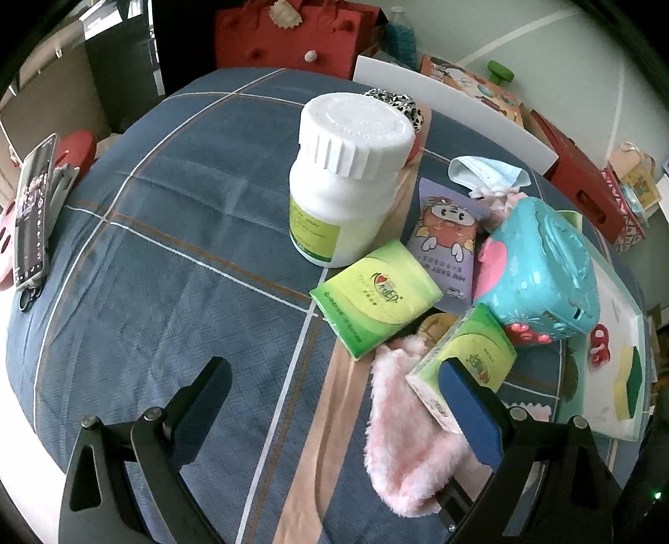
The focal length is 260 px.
Could you tell me how far apart the green tissue pack seen at (488,349) and the teal toy box seen at (539,268) really are in cm? -> 5.3 centimetres
Report the depth value at the point at (465,188). In cm, please. -> 22.6 centimetres
Could you check which is nearer to the camera, the white bottle seen at (347,180) or the blue face mask seen at (489,174)? -> the white bottle
Which is the closer of the two, the teal toy box seen at (539,268) or the point at (148,354)? -> the teal toy box seen at (539,268)
Tell me: the purple cartoon packet seen at (448,239) or the green tissue pack seen at (488,349), which is nearer the camera? -> the green tissue pack
What's the z-distance of the point at (311,373) from the camera in cm? -> 14.1 centimetres
Depth estimate for the point at (174,223), please. In cm, please. -> 16.2 centimetres
